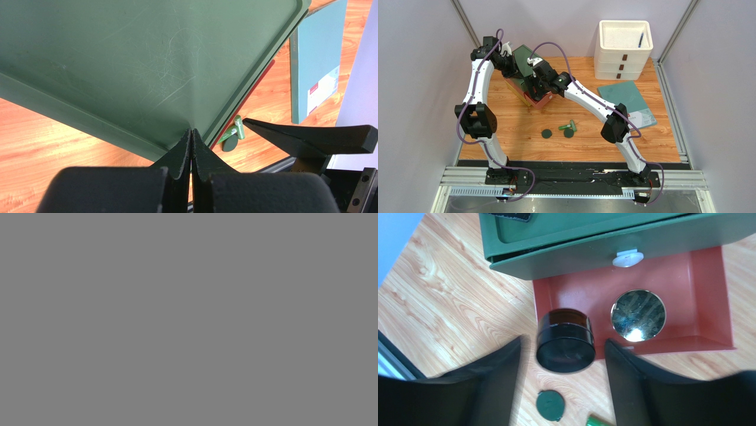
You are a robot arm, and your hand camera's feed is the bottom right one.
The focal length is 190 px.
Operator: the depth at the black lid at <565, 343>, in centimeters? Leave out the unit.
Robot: 12.3
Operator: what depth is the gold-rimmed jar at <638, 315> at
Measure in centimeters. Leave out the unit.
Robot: 20.1
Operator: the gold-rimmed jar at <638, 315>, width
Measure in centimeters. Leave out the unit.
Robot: 5.5
